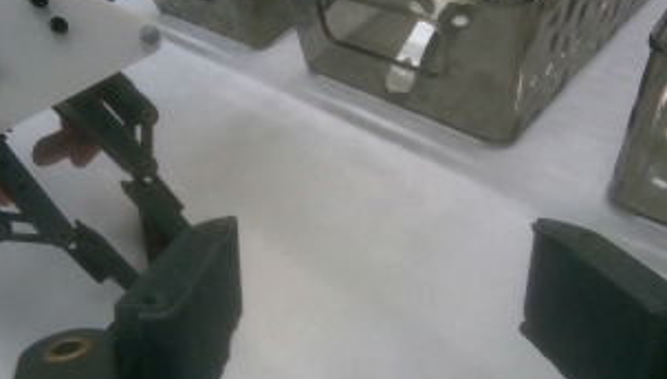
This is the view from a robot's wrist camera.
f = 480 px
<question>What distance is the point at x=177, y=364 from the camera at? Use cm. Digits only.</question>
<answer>6.6</answer>
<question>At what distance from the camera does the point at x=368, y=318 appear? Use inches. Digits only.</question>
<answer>7.6</answer>
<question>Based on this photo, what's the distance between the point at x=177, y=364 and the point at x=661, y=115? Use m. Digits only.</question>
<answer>0.174</answer>
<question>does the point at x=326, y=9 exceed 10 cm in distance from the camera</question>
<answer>yep</answer>
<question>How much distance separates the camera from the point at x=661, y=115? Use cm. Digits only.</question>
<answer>16.4</answer>
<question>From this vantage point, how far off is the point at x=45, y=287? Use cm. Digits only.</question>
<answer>23.8</answer>
